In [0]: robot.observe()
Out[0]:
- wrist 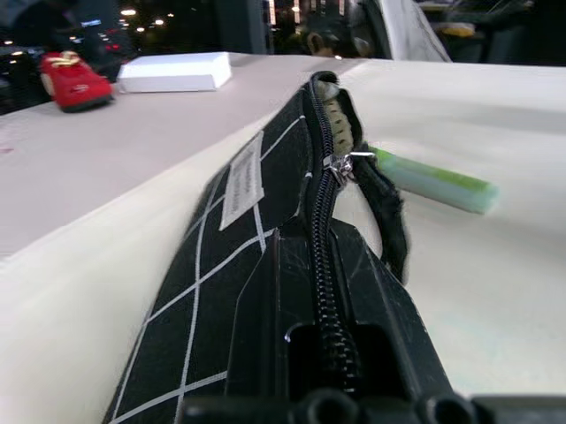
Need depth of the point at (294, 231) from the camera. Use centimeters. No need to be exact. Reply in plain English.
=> The depth is 8 cm.
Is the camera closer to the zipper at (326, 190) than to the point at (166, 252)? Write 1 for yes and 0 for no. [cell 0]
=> 1
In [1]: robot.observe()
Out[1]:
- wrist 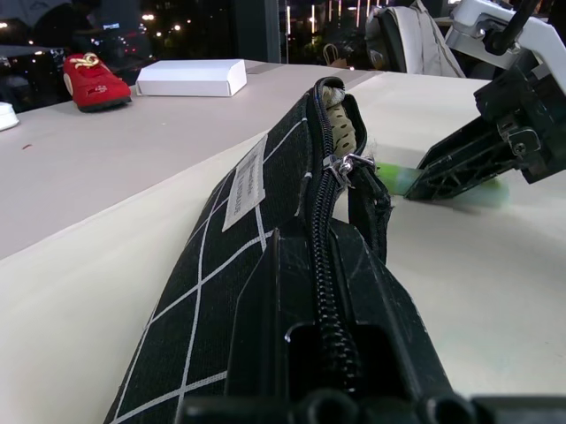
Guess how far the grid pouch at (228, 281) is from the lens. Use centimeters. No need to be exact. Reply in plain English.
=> The camera is 12 cm from the grid pouch at (228, 281).
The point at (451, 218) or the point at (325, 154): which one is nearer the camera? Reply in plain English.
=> The point at (325, 154) is the nearer one.
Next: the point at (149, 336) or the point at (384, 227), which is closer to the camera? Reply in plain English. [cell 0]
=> The point at (384, 227), I think.
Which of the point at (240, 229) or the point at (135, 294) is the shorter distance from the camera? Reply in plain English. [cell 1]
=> Closer: the point at (240, 229)
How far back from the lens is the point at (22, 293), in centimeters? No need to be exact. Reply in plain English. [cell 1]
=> Roughly 20 cm from the viewpoint.
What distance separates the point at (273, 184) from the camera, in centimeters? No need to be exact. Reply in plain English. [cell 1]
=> I'd estimate 14 cm.
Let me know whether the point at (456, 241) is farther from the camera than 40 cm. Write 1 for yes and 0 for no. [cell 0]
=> 0
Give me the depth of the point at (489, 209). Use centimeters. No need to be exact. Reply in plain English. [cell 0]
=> It's about 23 cm away.
